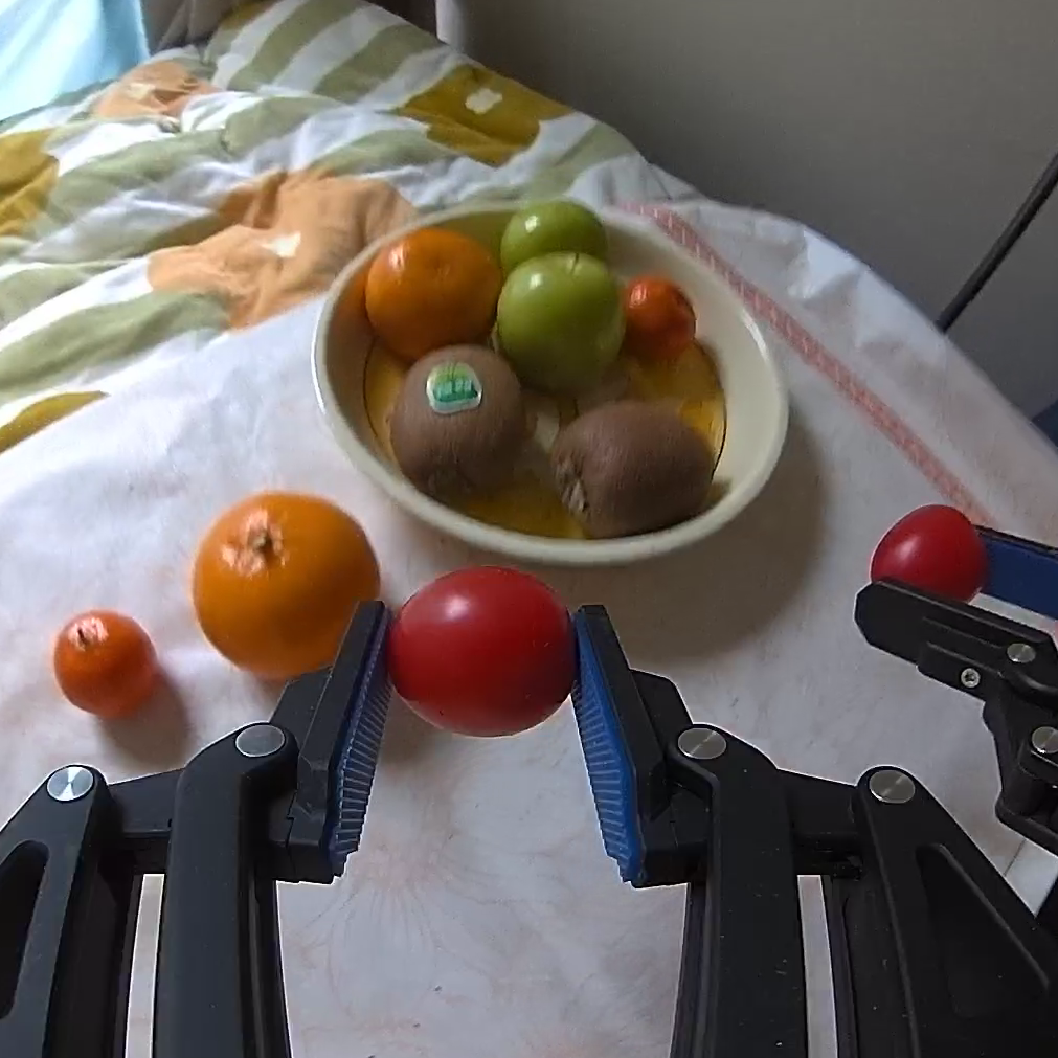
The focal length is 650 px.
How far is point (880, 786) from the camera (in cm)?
6.3
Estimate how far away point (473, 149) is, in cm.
72.8
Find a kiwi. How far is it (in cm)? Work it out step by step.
Pixel: (633, 467)
Edges: (613, 403), (655, 530)
Size in pixels = sqrt((655 - 613)^2 + (530 - 403)^2) = 134 px
Actual size ≈ 4.7 cm
Distance from the camera = focal length * actual size / size in pixels = 650 * 4.7 / 134 = 22.8 cm
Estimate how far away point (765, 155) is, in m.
0.781
